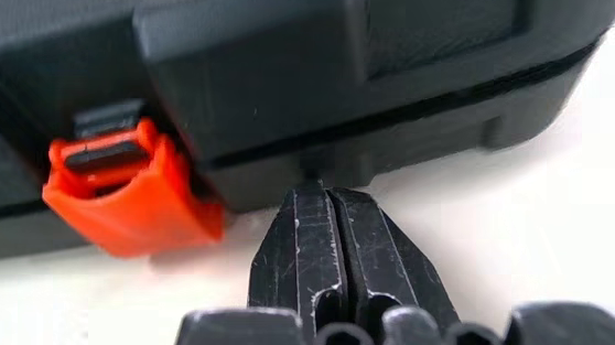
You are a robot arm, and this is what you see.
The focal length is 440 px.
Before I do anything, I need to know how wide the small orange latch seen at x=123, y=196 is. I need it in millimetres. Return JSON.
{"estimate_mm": 27}
